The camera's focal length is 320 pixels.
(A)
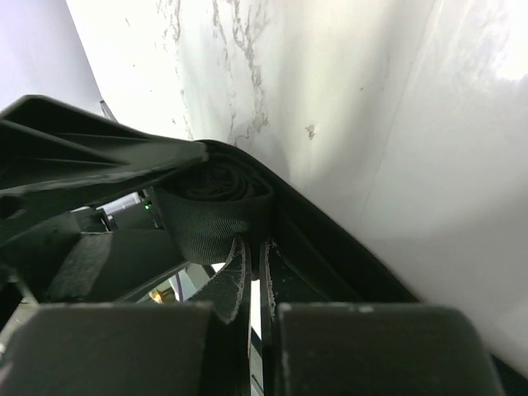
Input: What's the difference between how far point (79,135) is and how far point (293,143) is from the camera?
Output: 29 mm
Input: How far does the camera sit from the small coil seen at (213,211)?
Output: 129 mm
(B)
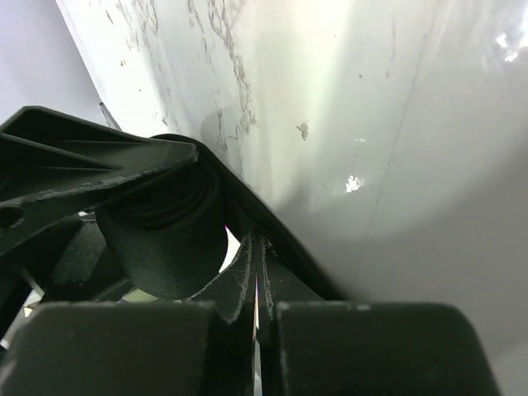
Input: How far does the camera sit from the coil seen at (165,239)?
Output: 136 mm
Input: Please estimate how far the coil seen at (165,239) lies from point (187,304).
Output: 106 mm
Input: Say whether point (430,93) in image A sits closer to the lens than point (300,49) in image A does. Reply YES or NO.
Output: YES
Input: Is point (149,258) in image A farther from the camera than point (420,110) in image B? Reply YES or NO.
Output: YES
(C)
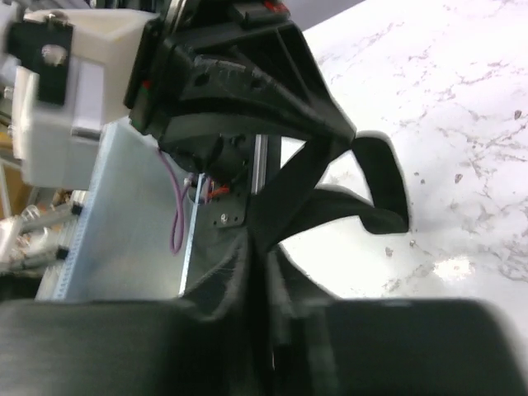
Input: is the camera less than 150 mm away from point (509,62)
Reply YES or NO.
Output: NO
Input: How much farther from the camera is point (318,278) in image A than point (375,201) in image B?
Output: 50 mm
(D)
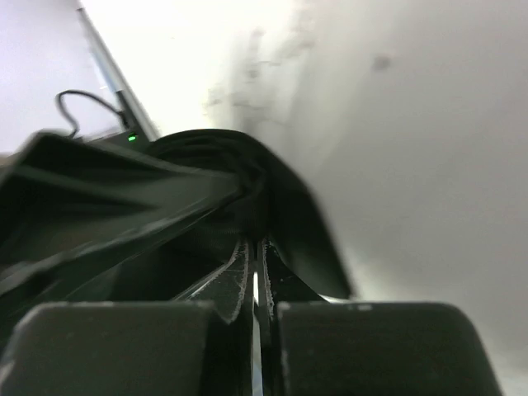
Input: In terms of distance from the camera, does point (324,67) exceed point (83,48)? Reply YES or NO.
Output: NO
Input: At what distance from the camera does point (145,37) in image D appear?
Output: 251 mm
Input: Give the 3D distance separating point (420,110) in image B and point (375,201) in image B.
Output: 26 mm
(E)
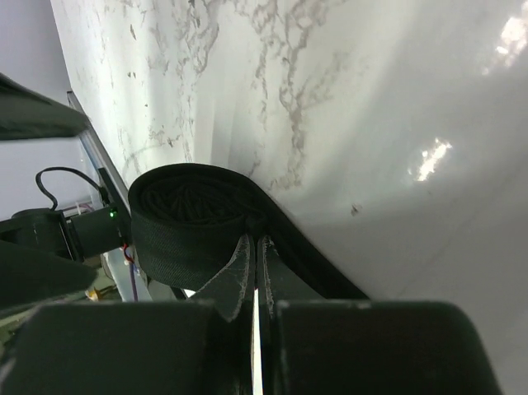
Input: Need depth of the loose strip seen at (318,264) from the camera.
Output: 127 mm
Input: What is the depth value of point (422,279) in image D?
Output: 94 mm
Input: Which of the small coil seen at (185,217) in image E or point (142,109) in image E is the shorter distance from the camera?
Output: the small coil seen at (185,217) in image E
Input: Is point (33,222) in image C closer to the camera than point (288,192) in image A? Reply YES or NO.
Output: NO
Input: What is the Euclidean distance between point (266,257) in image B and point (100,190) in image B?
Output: 73 mm
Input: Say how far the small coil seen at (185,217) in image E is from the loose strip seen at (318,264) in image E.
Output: 61 mm
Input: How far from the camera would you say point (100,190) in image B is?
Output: 130 mm
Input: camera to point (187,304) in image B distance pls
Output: 35 mm
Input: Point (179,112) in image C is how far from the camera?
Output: 156 mm
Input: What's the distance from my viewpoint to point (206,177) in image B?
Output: 155 mm
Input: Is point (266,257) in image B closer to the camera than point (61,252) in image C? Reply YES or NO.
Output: YES
